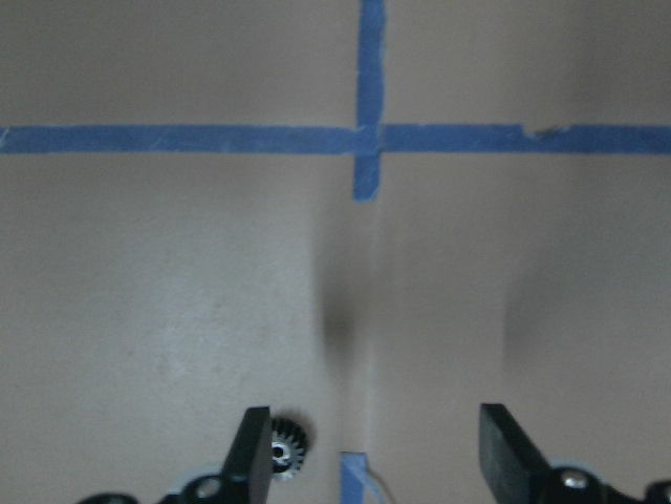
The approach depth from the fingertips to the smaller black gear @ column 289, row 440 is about 3.1 centimeters.
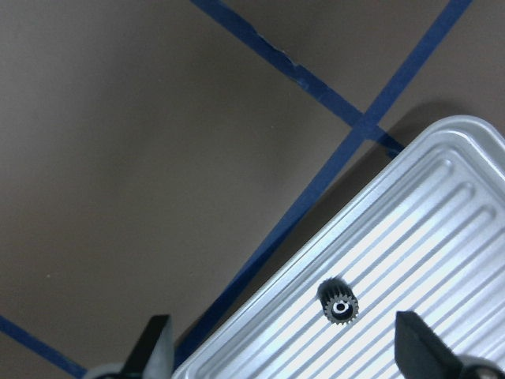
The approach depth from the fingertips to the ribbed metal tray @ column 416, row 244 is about 7.0 centimeters.
